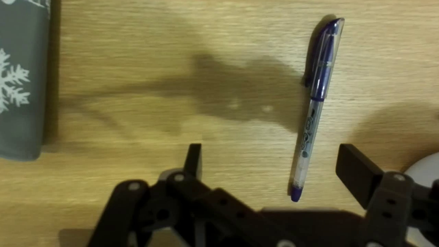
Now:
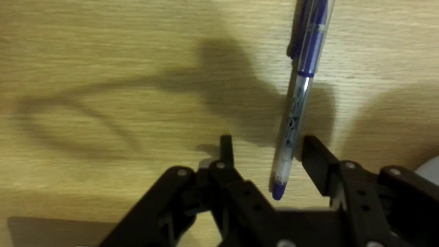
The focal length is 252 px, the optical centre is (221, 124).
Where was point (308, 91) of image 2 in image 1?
[320, 112]
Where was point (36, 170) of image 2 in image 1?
[89, 186]
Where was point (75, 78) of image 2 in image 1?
[131, 108]
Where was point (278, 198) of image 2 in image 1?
[296, 200]
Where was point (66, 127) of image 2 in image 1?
[119, 148]
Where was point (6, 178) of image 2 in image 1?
[61, 194]
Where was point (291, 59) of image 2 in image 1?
[305, 87]
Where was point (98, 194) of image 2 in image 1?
hidden
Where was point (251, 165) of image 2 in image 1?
[272, 173]
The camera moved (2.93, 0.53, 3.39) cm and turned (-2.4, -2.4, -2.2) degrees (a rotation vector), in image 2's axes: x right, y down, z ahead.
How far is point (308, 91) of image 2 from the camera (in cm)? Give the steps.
In image 1: (320, 112)
Lens distortion: small
With the camera's turn undone = (320, 112) rotated by (2.4, 2.4, 2.2) degrees = (333, 105)
Shift in x = 333 - 308 = 25 px
Pixels from centre = 333 - 221 = 112 px
Depth = (focal length × move right - pixels from centre × move ahead) / shift = (252 × 2.93 - 112 × 3.39) / 25 = (738.36 - 379.68) / 25 = 358.68 / 25 = 14.3 cm
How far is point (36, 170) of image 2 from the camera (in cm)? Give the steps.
In image 1: (89, 186)
Lens distortion: small
With the camera's turn undone = (89, 186) rotated by (2.4, 2.4, 2.2) degrees = (101, 169)
Shift in x = 101 - 36 = 65 px
Pixels from centre = 101 - 221 = -120 px
Depth = (focal length × move right - pixels from centre × move ahead) / shift = (252 × 2.93 - (-120) × 3.39) / 65 = (738.36 - (-406.8)) / 65 = 1145.16 / 65 = 17.6 cm
